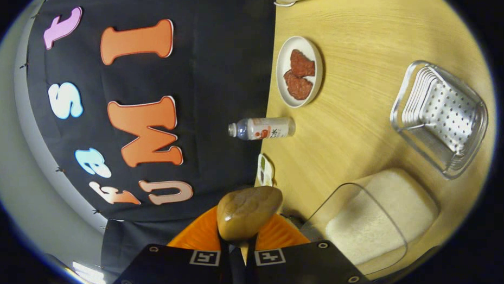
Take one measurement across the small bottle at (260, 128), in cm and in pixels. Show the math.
Actual size ≈ 20.0 cm
Edge pixels: (228, 129), (294, 128)
Size in pixels = √((294 − 228)² + (129 − 128)²) = 66 px
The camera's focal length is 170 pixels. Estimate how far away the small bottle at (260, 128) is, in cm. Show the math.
Depth = focal length × actual size ÷ size in pixels = 170 × 20.0 ÷ 66 = 51.5 cm
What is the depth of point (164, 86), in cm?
64.5
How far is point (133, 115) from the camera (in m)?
0.669
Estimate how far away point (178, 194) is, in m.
1.003
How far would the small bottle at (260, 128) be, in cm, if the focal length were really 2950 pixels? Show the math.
Depth = focal length × actual size ÷ size in pixels = 2950 × 20.0 ÷ 66 = 893.9 cm
